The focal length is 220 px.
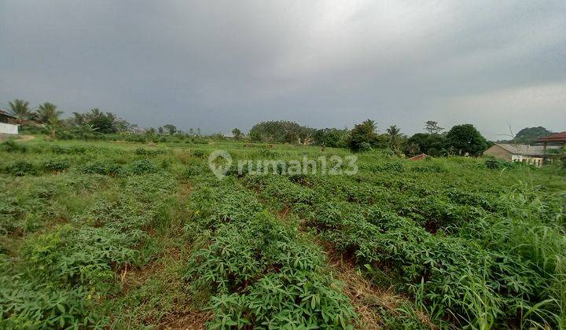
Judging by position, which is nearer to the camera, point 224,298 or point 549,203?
point 224,298

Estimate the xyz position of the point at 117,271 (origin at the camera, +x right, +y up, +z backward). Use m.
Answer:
(-1.91, -1.23, -2.48)

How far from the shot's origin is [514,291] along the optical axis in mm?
1987

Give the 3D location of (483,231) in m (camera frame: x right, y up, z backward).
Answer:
(2.73, -0.90, -2.92)

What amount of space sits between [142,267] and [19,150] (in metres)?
14.1

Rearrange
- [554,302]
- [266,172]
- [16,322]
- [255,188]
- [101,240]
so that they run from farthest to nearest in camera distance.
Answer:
[266,172], [255,188], [101,240], [554,302], [16,322]

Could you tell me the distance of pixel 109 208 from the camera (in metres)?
3.91

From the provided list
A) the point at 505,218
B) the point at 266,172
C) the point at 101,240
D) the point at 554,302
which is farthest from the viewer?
the point at 266,172

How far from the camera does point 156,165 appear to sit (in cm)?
848

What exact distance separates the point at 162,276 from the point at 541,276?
3936 mm

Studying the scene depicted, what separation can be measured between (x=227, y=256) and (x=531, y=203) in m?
3.98

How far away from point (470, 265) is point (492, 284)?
7.5 inches

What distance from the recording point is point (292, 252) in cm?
232

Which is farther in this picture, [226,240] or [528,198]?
[528,198]

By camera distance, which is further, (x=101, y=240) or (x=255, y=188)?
(x=255, y=188)

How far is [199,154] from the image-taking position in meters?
12.3

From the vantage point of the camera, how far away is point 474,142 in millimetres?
34062

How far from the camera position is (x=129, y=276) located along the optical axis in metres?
2.44

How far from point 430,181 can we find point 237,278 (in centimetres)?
699

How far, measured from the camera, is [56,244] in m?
2.26

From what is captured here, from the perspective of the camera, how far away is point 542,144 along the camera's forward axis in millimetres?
3348

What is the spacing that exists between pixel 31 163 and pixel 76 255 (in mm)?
8508

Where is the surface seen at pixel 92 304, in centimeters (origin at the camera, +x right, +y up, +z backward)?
(-164, -120, -185)
